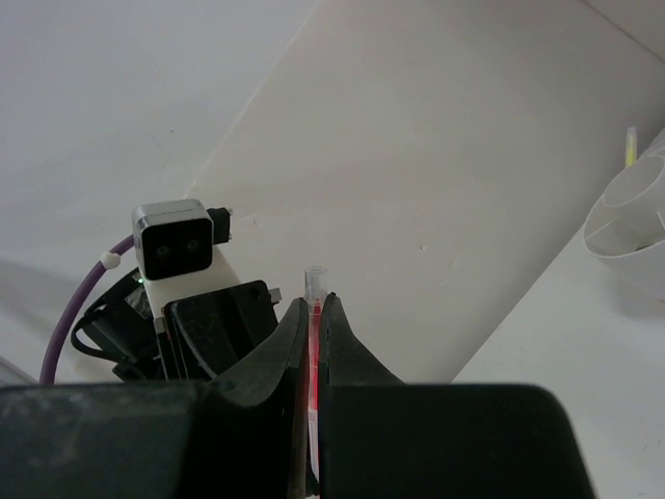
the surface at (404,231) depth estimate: 69.2 cm
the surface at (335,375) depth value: 7.7 cm
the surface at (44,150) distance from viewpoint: 71.7 cm
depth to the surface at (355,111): 67.6 cm
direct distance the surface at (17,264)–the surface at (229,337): 73.4 cm
